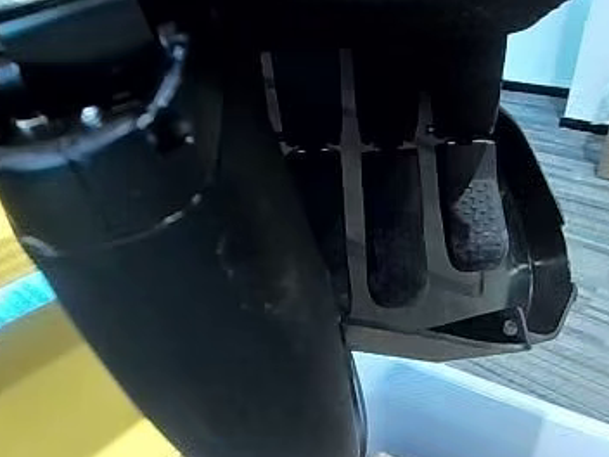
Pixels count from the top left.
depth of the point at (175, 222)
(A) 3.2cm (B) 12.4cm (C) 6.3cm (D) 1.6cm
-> (C) 6.3cm
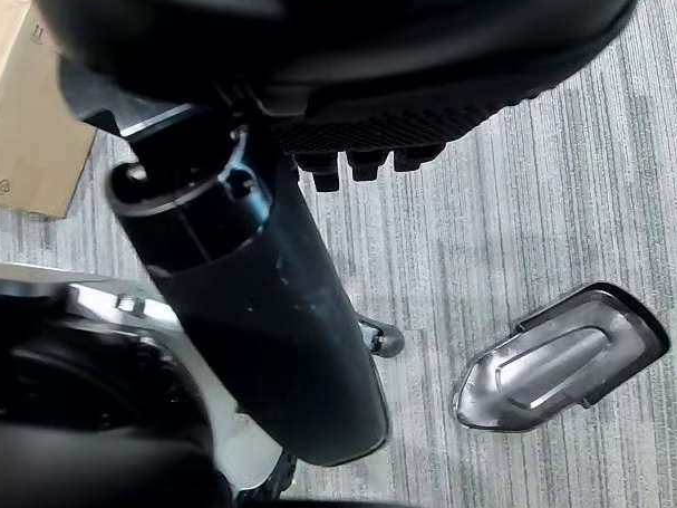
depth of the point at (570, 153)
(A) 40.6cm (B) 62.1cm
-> (B) 62.1cm
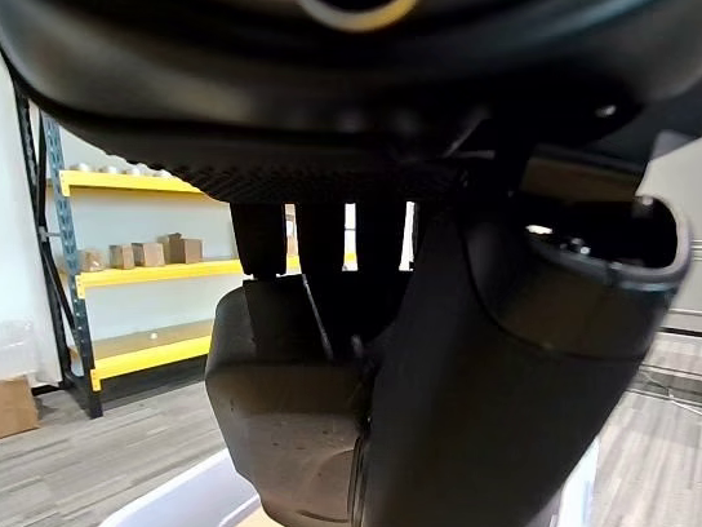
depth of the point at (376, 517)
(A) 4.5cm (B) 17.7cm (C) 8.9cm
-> (C) 8.9cm
